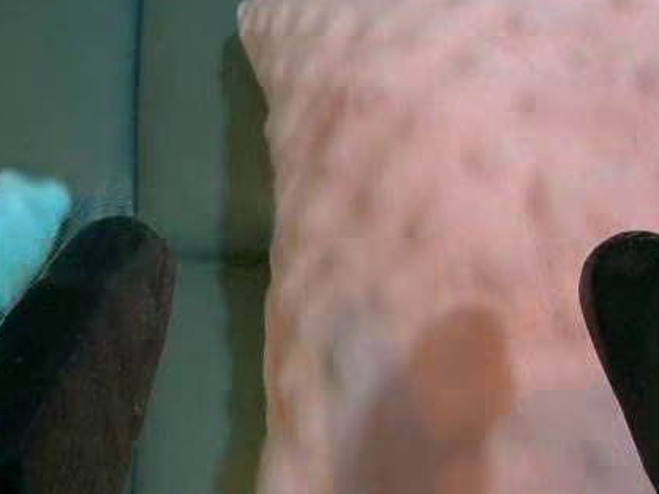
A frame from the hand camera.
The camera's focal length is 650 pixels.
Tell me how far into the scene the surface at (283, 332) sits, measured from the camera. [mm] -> 190 millimeters
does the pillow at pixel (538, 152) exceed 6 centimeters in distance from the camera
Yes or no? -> yes
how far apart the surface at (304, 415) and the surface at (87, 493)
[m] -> 0.105 meters
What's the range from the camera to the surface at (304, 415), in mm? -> 174 millimeters
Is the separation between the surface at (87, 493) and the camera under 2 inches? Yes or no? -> no
